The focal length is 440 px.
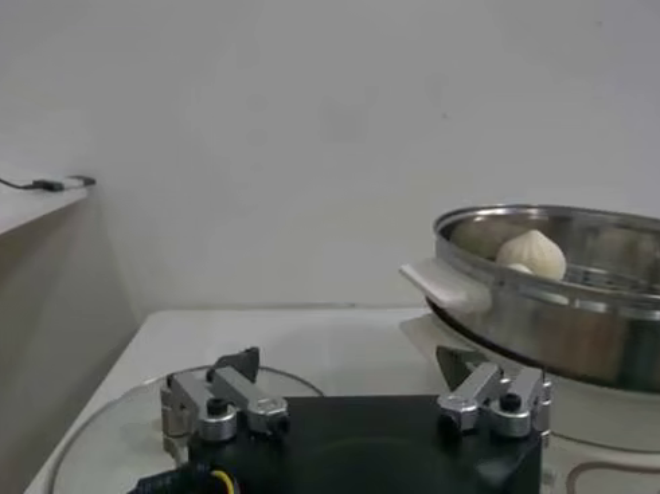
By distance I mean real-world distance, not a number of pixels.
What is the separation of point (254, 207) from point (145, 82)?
0.791 feet

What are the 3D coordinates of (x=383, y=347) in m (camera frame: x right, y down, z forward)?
(0.078, 0.146, 0.645)

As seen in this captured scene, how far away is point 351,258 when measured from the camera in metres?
0.749

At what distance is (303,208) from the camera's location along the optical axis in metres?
0.717

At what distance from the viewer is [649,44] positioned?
2.197 feet

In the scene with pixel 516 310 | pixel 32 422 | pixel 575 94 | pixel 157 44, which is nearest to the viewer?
pixel 516 310

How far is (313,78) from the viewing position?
2.151 feet

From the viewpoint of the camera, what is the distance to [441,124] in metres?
0.688

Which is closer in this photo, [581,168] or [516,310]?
[516,310]

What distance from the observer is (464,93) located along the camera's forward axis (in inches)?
26.57

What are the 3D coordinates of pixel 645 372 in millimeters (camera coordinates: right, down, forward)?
(217, 86, 300)

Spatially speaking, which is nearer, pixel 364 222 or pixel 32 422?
pixel 364 222

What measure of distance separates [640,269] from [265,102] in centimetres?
53.9

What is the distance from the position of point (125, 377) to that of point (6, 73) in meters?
0.472

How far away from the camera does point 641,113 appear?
70.2 cm

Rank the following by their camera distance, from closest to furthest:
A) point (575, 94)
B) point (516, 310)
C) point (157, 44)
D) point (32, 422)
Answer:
point (516, 310), point (157, 44), point (575, 94), point (32, 422)

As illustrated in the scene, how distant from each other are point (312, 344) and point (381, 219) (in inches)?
9.17

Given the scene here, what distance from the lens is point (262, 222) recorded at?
72.0 cm

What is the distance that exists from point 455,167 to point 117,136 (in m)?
0.526

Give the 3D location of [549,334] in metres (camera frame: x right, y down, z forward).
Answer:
(0.160, 0.064, 0.322)

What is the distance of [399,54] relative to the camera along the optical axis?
65.1 centimetres

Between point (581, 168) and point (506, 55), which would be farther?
point (581, 168)

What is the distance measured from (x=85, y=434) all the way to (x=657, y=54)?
92.7 centimetres
